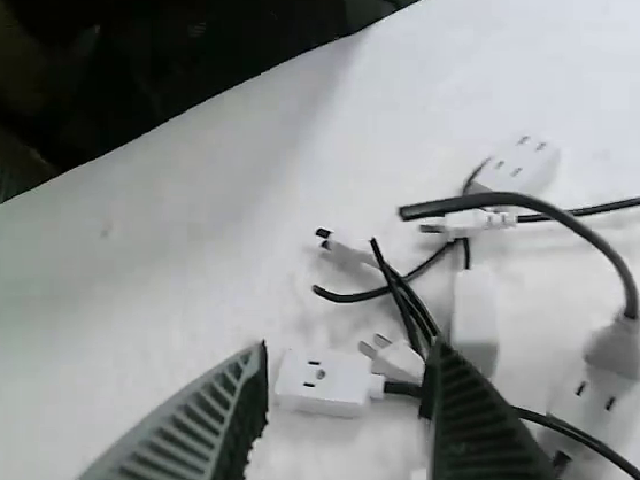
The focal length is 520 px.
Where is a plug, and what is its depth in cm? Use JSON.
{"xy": [329, 384], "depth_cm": 26.3}
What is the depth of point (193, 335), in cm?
33.7
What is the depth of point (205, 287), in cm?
35.9
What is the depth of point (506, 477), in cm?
8.4
